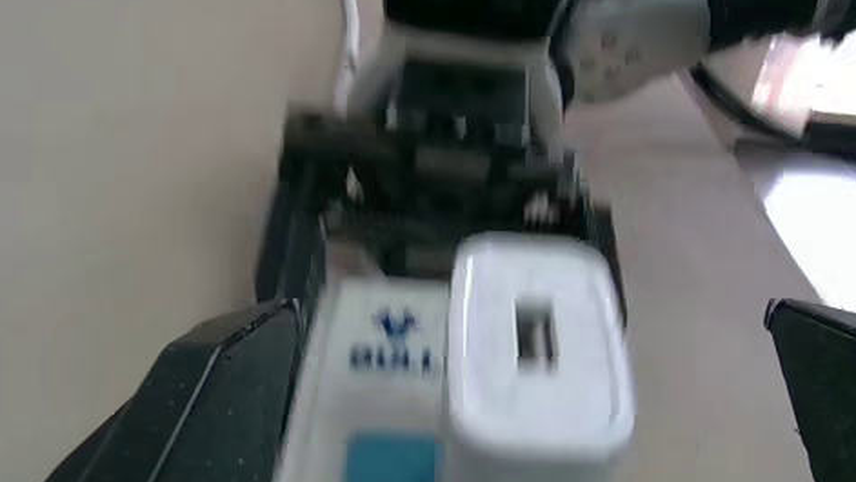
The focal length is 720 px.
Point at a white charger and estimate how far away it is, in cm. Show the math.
Position in the image: (538, 422)
Opposite edges: (445, 428), (628, 443)
Span in the image = √((628 - 445)² + (443 - 428)²) = 184 px
True span ≈ 2.6 cm
Distance = focal length · true span / span in the image = 720 · 2.6 / 184 = 10.2 cm
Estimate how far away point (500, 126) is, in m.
0.186
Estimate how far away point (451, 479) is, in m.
0.108
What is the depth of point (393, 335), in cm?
17.1
